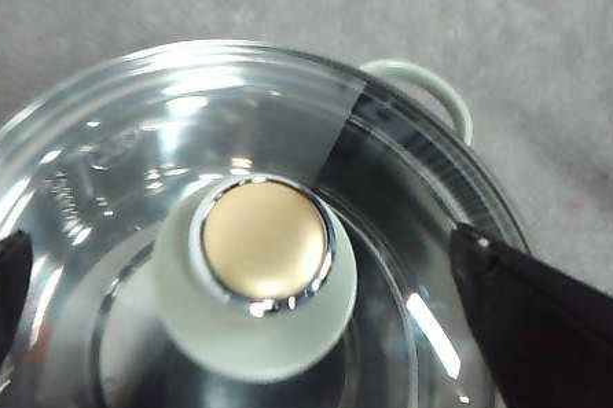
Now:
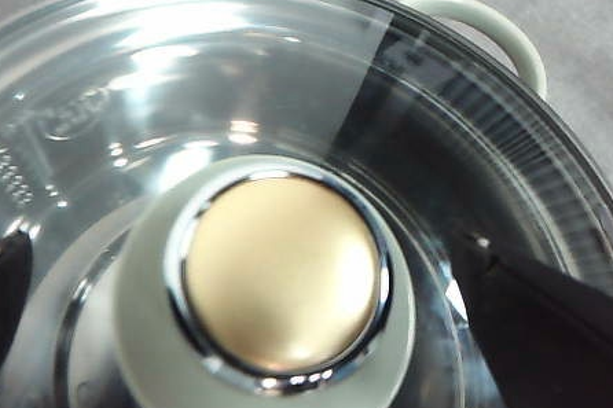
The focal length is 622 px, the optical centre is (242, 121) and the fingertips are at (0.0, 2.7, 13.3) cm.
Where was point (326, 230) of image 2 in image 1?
[293, 215]
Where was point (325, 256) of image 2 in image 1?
[292, 230]
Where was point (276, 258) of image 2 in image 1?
[261, 231]
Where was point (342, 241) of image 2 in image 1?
[303, 222]
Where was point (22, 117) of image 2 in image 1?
[78, 149]
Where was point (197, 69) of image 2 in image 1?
[207, 116]
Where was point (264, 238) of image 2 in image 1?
[253, 219]
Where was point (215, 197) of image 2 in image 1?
[223, 191]
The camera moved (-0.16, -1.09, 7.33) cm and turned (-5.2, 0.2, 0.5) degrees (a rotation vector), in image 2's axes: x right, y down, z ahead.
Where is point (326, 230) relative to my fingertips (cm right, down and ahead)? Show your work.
Same point in image 1: (293, 215)
Lens distortion: small
With the camera's turn undone = (293, 215) rotated by (5.2, -0.2, -0.5) degrees = (291, 157)
Disparity in y = 157 - 230 = -73 px
Pixels from centre = 157 - 121 = 36 px
Depth = (focal length × move down - pixels from centre × move ahead) / disparity = (622 × (-1.09) - 36 × 7.33) / (-73) = (-677.98 - 263.88) / (-73) = -941.86 / (-73) = 12.9 cm
Right of the camera = (x - centre x) × depth / focal length = (326 - 242) × 12.9 / 622 = 1.7 cm
Down from the camera = (y - centre y) × depth / focal length = (230 - 121) × 12.9 / 622 = 2.3 cm
Offset = (right, down, depth) - fingertips = (1.7, 2.3, 12.9) - (0.0, 2.7, 13.3) = (1.7, -0.4, -0.4) cm
If I closed now, would that point be between the fingertips? yes
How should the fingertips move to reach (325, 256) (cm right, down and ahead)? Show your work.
Same point in image 1: (292, 230)
Lens distortion: small
With the camera's turn undone = (292, 230) rotated by (5.2, -0.2, -0.5) degrees = (290, 172)
Disparity in y = 172 - 256 = -84 px
Pixels from centre = 172 - 121 = 51 px
Depth = (focal length × move down - pixels from centre × move ahead) / disparity = (622 × (-1.09) - 51 × 7.33) / (-84) = (-677.98 - 373.83) / (-84) = -1051.81 / (-84) = 12.5 cm
Right of the camera = (x - centre x) × depth / focal length = (325 - 242) × 12.5 / 622 = 1.7 cm
Down from the camera = (y - centre y) × depth / focal length = (256 - 121) × 12.5 / 622 = 2.7 cm
Offset = (right, down, depth) - fingertips = (1.7, 2.7, 12.5) - (0.0, 2.7, 13.3) = (1.7, 0.0, -0.8) cm
If I closed now, would that point be between the fingertips? yes
